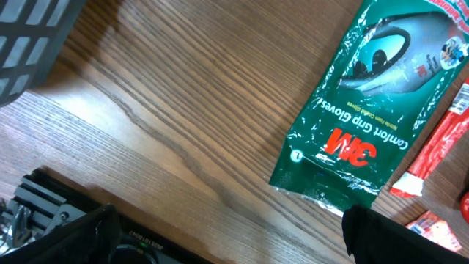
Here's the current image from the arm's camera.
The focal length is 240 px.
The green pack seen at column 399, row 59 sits 241 millimetres from the gripper's fingertips.
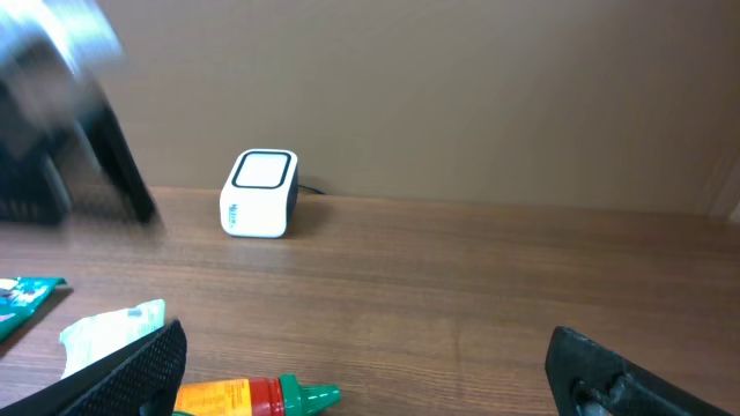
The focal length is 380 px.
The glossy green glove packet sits 439 millimetres from the gripper's fingertips.
